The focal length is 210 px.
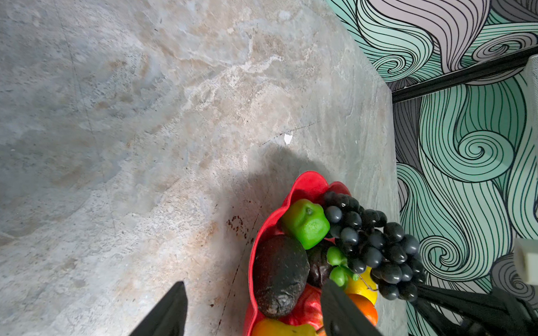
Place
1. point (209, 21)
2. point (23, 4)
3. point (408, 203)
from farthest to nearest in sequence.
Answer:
1. point (408, 203)
2. point (209, 21)
3. point (23, 4)

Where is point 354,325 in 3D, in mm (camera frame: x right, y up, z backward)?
(27, -47, -68)

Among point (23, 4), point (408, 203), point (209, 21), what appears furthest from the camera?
point (408, 203)

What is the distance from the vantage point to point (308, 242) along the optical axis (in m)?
0.230

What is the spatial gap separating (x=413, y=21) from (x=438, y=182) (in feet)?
1.462

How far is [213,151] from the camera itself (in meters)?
0.209

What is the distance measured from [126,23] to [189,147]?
0.340ft

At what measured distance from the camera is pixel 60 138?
0.410 feet

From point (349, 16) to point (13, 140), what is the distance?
61.3cm

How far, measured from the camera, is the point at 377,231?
0.844 ft

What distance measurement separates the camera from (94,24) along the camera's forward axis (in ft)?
0.474

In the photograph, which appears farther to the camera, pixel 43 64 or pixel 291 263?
pixel 291 263

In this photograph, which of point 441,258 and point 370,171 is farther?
point 441,258

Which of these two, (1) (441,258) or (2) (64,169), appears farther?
(1) (441,258)

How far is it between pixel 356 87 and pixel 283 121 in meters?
0.311

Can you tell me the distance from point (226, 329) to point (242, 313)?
2.1 cm

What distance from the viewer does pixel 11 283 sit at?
4.12 inches

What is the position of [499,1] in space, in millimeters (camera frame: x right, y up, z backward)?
(485, 331, -487)

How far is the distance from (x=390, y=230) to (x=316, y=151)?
149 mm

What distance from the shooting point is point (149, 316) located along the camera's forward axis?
6.8 cm

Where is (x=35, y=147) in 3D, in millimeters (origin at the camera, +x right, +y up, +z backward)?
(-141, 12, -117)

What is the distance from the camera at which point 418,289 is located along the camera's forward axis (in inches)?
9.95

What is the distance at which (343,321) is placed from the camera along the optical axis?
74 mm
